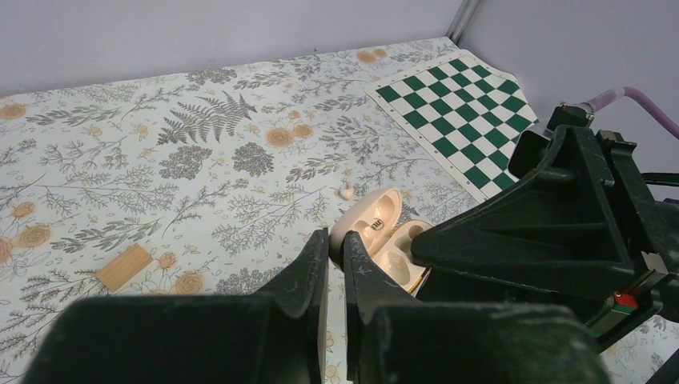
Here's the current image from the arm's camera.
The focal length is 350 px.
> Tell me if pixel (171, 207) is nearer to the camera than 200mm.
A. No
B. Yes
A
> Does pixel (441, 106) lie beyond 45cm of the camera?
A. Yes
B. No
A
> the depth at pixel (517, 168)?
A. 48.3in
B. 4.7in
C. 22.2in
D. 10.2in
D
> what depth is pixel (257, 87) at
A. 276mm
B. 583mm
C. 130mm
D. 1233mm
B
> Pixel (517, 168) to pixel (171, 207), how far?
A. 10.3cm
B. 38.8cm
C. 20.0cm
B
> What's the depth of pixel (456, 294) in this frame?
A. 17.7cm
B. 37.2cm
A
